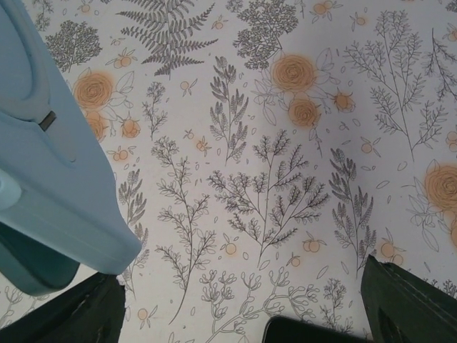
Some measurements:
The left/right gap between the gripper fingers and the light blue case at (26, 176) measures 5.0 centimetres to the left.
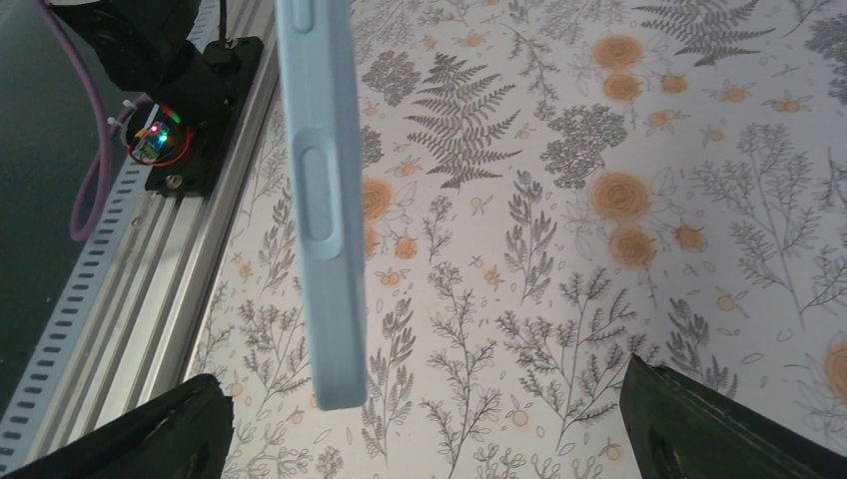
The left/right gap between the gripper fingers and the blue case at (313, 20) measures 2.4 centimetres to the left.
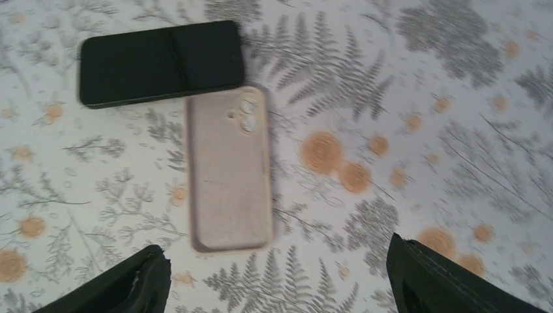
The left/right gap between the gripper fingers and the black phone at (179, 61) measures 9.6 centimetres to the left.
